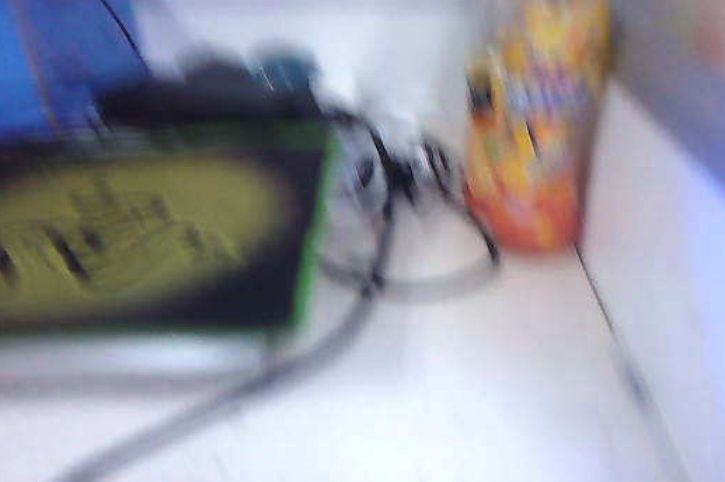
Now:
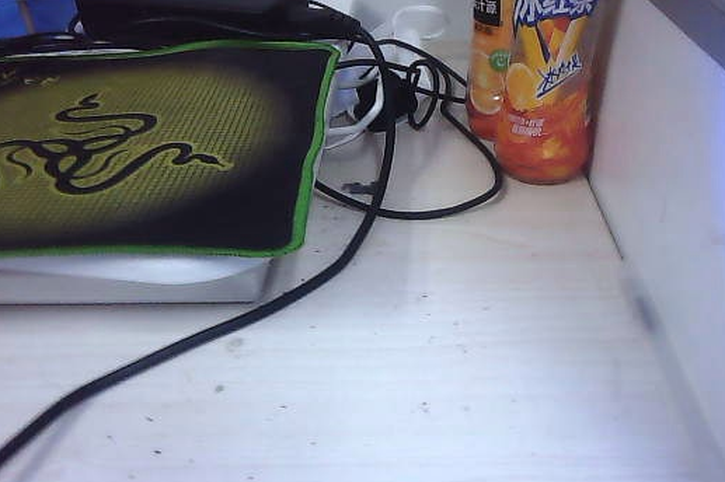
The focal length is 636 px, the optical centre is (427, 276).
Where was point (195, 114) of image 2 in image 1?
[203, 196]
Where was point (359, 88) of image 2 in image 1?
[359, 167]
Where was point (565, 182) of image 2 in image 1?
[556, 254]
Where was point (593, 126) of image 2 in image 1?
[582, 203]
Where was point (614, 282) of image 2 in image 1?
[606, 354]
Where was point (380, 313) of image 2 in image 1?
[378, 386]
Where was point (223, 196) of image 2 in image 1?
[229, 276]
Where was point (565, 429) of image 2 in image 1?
out of view
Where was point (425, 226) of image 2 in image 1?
[422, 299]
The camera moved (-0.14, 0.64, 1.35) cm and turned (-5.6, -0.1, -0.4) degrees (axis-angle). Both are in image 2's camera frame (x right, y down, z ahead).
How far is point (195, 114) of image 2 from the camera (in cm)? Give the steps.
In image 1: (203, 196)
Lens distortion: small
With the camera's turn undone = (203, 196) rotated by (5.6, 0.1, 0.4) degrees = (201, 130)
Shift in y = 130 - 114 = 16 px
Pixels from centre = 130 - 276 = -146 px
Depth = (focal length * move down - pixels from centre * move ahead) / shift = (636 * 0.64 - (-146) * 1.35) / 16 = (407.04 - (-197.1)) / 16 = 604.14 / 16 = 37.8 cm
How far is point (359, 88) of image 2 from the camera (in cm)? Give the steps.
In image 1: (359, 167)
Lens distortion: small
With the camera's turn undone = (359, 167) rotated by (5.6, 0.1, 0.4) degrees = (360, 101)
Shift in y = 101 - 88 = 13 px
Pixels from centre = 101 - 276 = -175 px
Depth = (focal length * move down - pixels from centre * move ahead) / shift = (636 * 0.64 - (-175) * 1.35) / 13 = (407.04 - (-236.25)) / 13 = 643.29 / 13 = 49.5 cm
